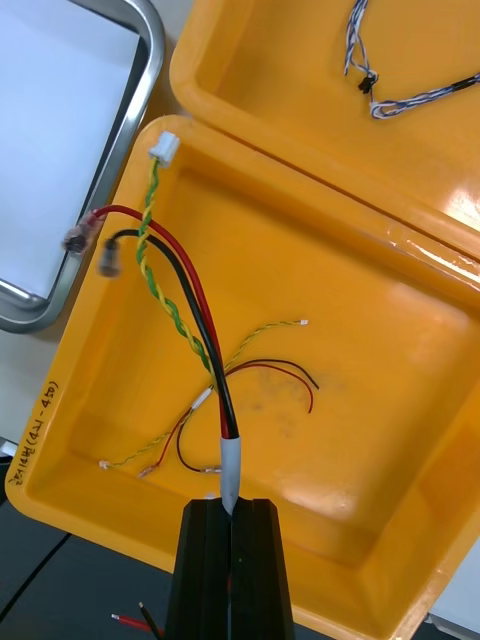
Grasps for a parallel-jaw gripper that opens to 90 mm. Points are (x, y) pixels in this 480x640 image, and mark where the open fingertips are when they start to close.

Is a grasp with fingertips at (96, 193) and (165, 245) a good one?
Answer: No

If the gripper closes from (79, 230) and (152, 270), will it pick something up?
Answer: Yes

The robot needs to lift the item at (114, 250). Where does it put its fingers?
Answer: [[90, 242], [139, 262]]

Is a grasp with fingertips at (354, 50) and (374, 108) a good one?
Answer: Yes

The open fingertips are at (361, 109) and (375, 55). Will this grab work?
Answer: Yes

